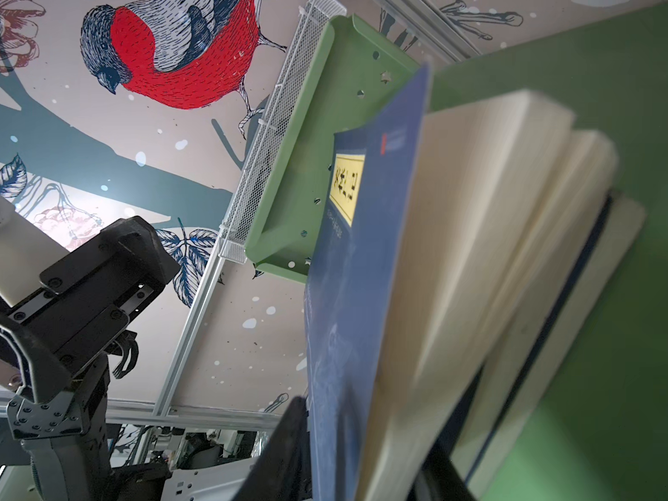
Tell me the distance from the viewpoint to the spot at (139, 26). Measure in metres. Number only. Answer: 0.490
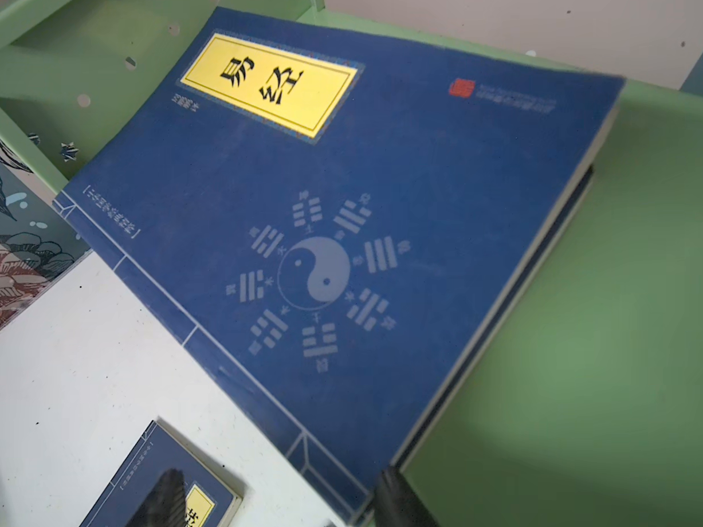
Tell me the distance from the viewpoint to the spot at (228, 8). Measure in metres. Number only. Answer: 0.213
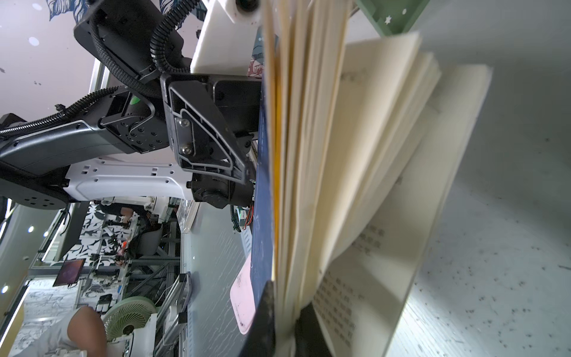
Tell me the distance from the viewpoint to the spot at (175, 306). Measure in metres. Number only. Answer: 0.696
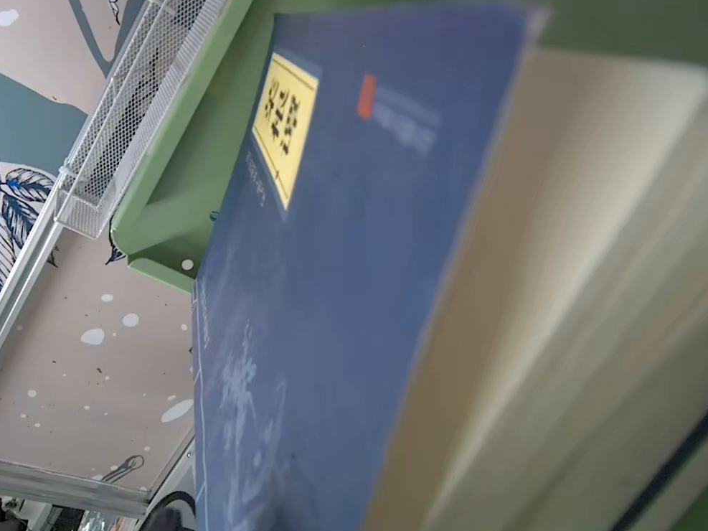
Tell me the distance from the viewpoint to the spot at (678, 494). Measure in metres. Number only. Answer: 0.103
